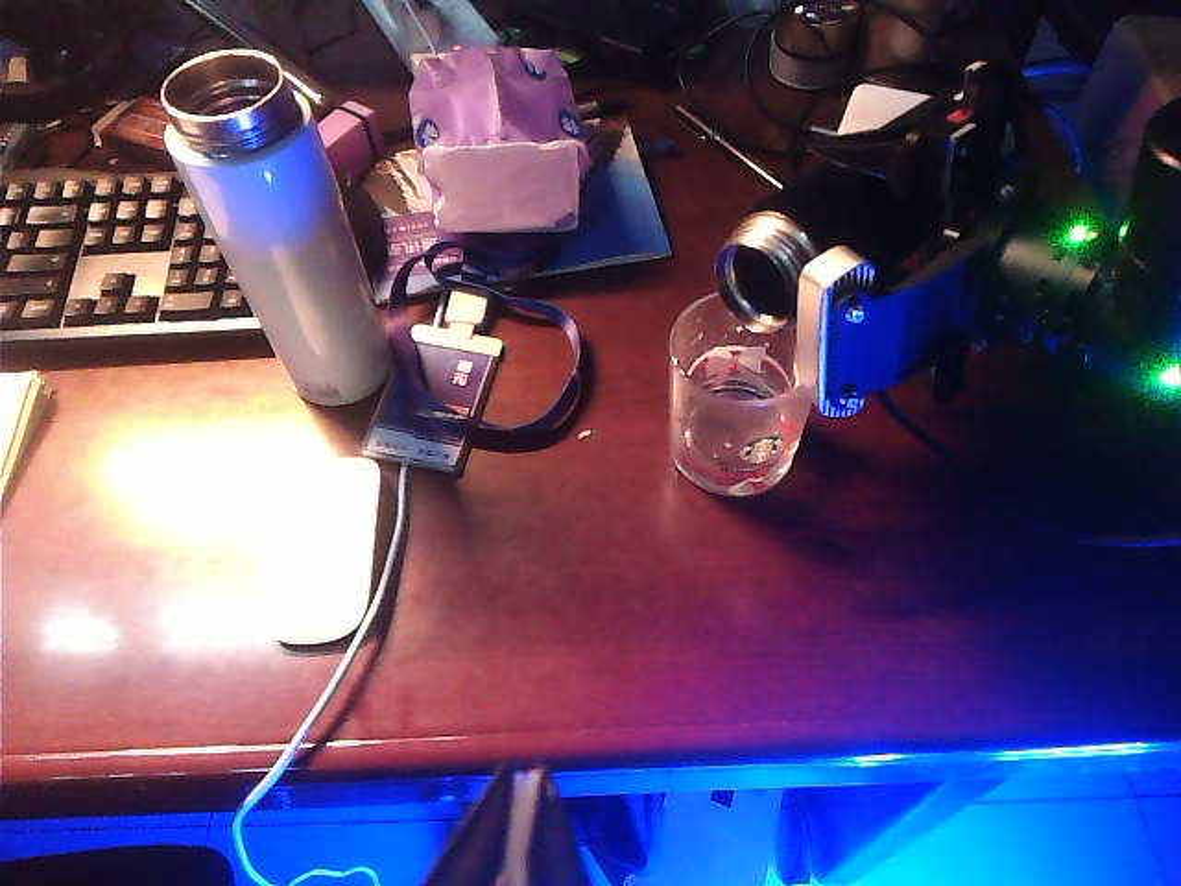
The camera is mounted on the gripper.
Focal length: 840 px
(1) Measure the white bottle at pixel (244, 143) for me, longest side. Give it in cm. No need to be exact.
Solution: 21cm.
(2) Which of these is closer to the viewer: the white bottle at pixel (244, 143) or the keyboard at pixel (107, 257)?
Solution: The white bottle.
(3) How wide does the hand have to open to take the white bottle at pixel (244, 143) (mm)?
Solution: 64mm.
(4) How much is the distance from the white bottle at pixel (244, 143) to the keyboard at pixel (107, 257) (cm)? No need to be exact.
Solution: 25cm.
